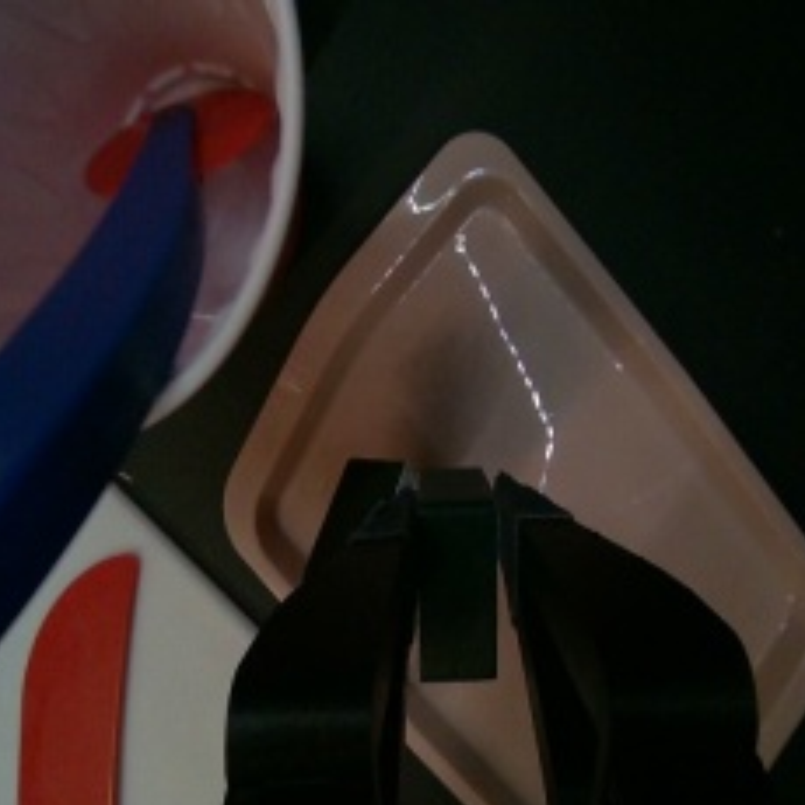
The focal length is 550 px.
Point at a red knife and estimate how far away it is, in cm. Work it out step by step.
Pixel: (75, 687)
Edges: (24, 719), (121, 727)
Apparent span = sqrt((121 - 24)**2 + (727 - 719)**2) = 97 px
Actual span ~ 3.9 cm
Distance from the camera = focal length * actual span / apparent span = 550 * 3.9 / 97 = 22.1 cm
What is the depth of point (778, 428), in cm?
21.6
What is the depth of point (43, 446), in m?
0.082
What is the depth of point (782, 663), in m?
0.219
